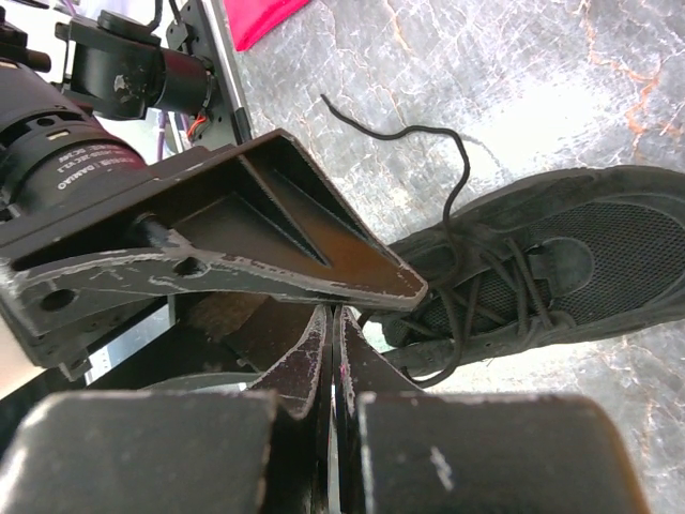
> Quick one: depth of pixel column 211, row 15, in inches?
I'd say 18.1 in.
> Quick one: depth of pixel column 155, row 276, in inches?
I'd say 4.6 in.
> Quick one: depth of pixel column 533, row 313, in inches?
I'd say 8.2 in.
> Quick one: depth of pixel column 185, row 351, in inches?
I'd say 7.1 in.
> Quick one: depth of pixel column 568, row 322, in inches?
I'd say 8.1 in.
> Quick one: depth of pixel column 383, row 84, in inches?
I'd say 13.4 in.
